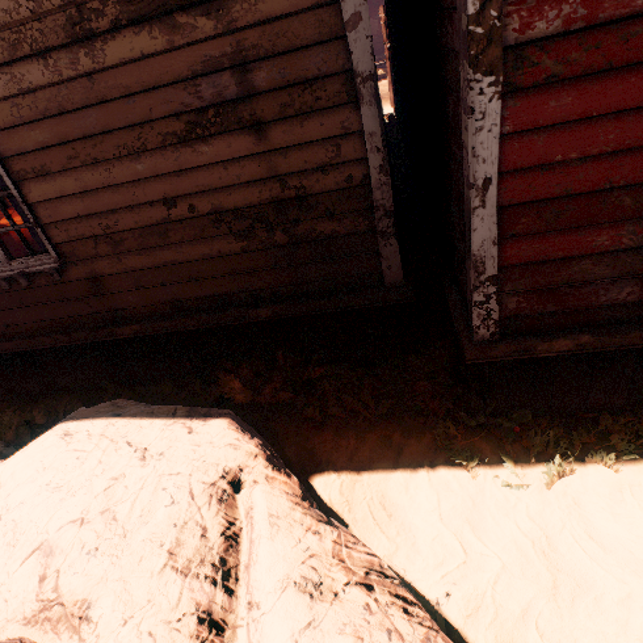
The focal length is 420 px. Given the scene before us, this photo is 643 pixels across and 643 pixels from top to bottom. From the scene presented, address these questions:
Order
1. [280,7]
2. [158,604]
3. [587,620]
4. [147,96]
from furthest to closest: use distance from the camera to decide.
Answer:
[147,96], [280,7], [587,620], [158,604]

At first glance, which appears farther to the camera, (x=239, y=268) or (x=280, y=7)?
(x=239, y=268)

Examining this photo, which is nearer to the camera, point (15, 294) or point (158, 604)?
point (158, 604)

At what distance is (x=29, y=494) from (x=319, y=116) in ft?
11.4

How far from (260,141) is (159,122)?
0.84 metres

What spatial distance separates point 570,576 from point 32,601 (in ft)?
10.5

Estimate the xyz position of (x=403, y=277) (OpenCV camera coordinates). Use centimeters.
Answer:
(80, -44, 412)

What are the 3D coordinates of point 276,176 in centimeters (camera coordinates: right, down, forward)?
(-39, -124, 350)

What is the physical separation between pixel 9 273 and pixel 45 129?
166 cm

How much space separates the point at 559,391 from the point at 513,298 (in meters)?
1.16

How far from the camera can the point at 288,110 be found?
3180 millimetres

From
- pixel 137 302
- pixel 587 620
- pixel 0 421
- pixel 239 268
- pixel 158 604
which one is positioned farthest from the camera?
pixel 0 421

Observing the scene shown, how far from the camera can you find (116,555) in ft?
7.91

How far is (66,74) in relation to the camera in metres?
3.14

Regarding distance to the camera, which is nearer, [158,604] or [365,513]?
[158,604]

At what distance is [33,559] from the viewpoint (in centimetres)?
250

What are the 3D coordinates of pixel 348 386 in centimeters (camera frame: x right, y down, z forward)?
(28, 67, 444)

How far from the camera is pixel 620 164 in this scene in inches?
94.1

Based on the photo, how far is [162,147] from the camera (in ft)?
11.3

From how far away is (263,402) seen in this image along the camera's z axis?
411cm

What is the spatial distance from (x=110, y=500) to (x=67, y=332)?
2.70 m

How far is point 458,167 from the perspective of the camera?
294cm

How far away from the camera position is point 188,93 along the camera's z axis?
3168mm
